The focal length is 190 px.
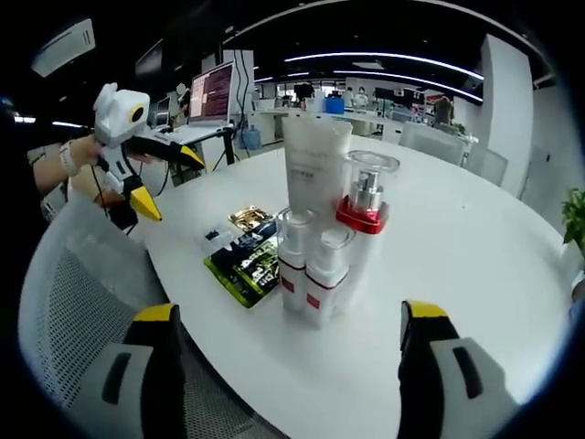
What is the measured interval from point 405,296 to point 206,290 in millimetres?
257

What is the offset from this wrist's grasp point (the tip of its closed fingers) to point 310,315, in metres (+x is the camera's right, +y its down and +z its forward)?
(0.008, 0.040, 0.048)

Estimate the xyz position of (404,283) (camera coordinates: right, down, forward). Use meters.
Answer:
(0.152, 0.086, 0.217)

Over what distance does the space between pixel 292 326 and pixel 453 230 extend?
0.372m

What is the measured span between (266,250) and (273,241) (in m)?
0.020

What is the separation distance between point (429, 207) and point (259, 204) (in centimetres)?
39.1

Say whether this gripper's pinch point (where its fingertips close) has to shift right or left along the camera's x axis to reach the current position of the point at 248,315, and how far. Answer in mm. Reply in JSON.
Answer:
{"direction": "left", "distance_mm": 60}

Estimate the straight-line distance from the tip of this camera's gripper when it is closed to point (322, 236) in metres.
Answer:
0.045

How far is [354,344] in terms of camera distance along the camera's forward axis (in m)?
0.161

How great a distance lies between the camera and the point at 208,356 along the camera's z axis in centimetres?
15.0

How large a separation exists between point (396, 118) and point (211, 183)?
10.833 ft

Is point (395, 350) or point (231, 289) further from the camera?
point (231, 289)

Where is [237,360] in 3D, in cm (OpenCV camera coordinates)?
(-5.4, 14.1, 15.0)

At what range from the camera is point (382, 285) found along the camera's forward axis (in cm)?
21.9

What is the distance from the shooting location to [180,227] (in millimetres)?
334

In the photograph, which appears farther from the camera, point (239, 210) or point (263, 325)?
point (239, 210)

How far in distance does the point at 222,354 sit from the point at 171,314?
115 mm

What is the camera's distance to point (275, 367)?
0.479ft

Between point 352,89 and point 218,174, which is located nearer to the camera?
point 218,174

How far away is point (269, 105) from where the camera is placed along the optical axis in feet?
10.418

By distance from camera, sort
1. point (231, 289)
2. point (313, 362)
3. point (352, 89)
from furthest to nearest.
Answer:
point (352, 89)
point (231, 289)
point (313, 362)

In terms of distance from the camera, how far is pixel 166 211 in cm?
38.4

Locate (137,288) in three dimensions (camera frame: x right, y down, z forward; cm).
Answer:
(-23.3, 10.4, 21.0)

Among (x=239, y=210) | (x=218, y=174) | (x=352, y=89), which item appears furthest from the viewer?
(x=352, y=89)

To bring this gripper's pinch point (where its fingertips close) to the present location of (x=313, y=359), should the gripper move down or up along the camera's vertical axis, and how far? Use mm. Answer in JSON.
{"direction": "down", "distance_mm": 81}

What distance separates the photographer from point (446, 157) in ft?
2.692

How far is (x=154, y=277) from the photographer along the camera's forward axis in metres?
0.236
